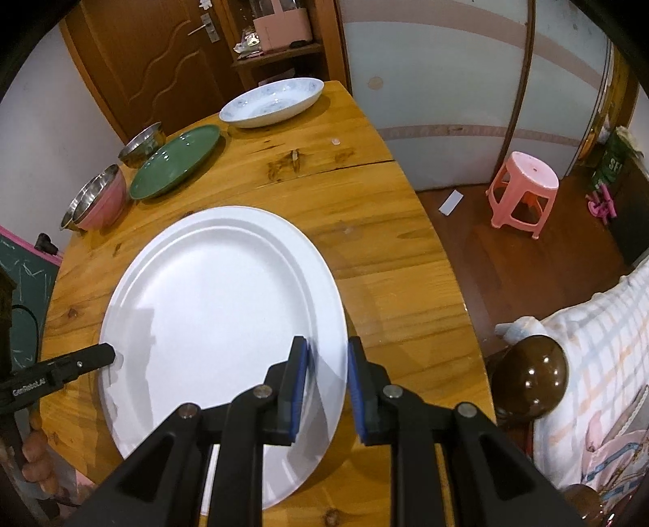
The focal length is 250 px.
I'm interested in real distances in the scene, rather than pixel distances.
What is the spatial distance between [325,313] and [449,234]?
1.003 m

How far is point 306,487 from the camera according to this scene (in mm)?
117

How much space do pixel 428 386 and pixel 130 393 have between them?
9.03 inches

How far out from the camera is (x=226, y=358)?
15.3cm

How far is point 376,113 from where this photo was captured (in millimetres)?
704

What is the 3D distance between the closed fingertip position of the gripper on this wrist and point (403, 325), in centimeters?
5.9

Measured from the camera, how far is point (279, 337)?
147mm

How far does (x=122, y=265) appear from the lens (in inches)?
9.39

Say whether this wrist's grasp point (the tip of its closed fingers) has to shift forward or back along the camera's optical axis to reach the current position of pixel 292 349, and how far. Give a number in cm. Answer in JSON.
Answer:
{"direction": "back", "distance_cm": 1.9}

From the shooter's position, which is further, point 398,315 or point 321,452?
point 398,315

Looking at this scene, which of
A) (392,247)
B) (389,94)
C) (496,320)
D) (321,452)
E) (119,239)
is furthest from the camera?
(496,320)

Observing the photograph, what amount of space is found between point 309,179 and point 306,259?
0.129 meters

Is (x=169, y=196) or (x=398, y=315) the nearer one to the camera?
(x=398, y=315)

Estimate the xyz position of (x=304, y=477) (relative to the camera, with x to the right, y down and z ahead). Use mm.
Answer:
(-10, 94, 90)

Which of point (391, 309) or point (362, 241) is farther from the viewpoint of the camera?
point (362, 241)

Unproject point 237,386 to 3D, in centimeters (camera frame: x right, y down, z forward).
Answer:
(-5.7, 6.9, 14.2)

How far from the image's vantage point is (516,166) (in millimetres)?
698

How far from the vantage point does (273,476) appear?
9.3 centimetres

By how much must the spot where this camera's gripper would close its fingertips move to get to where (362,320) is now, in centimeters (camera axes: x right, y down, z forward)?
(2.4, -0.9, 3.5)

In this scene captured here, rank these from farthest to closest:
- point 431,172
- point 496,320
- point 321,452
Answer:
point 431,172 → point 496,320 → point 321,452

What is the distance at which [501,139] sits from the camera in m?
0.792

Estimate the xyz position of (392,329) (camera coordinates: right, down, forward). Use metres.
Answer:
(0.045, 0.033, 0.158)

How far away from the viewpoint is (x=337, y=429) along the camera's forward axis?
133mm

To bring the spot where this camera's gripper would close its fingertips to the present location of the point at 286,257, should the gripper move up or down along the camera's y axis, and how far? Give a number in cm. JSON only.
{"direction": "up", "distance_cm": 5.0}

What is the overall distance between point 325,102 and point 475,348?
0.396m

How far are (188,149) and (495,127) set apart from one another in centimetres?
114.1

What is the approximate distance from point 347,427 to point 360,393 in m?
0.074
